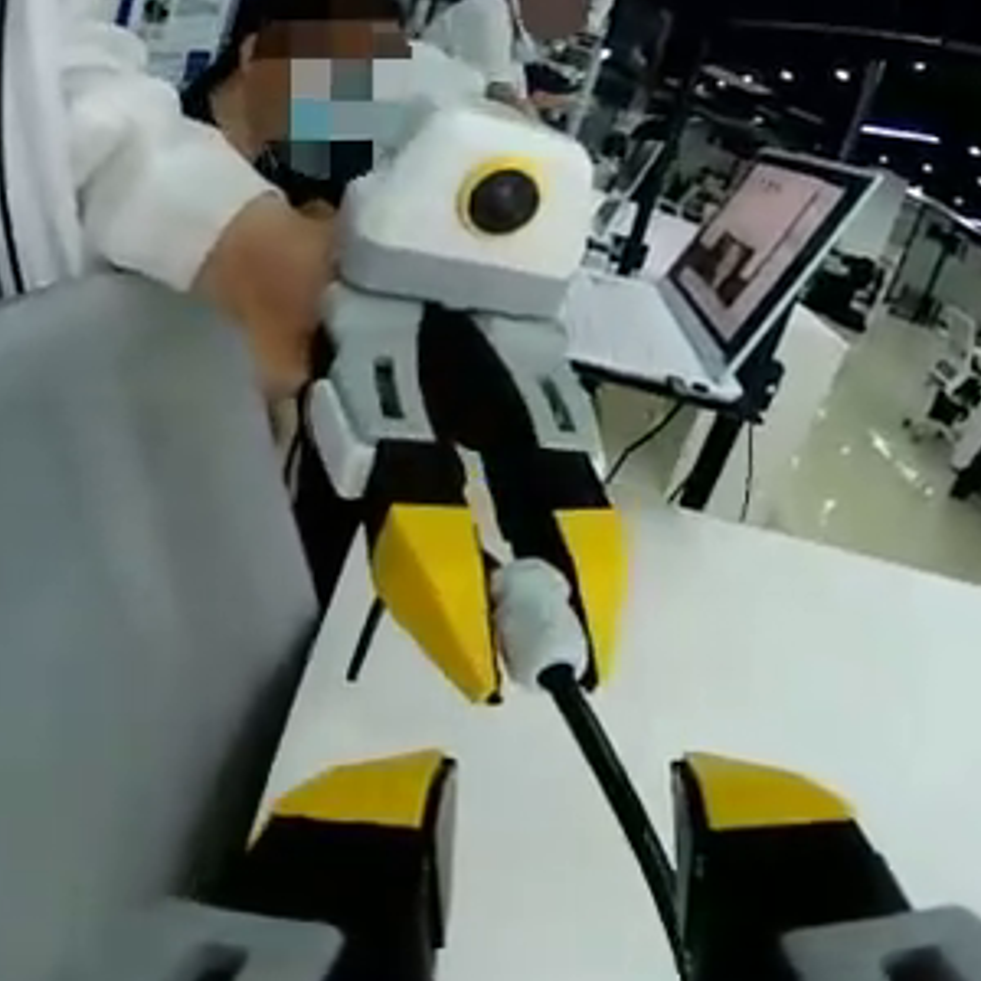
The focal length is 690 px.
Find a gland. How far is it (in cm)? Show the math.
Position in the image: (534, 622)
Endpoints: (494, 631), (573, 612)
Span in the image = √((573 − 494)² + (631 − 612)²) = 81 px
Actual span ≈ 1.9 cm
Distance from the camera = focal length × actual span ÷ span in the image = 690 × 1.9 ÷ 81 = 16.2 cm
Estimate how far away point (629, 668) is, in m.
0.480
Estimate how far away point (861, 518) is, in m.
2.817
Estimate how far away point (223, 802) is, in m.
0.298
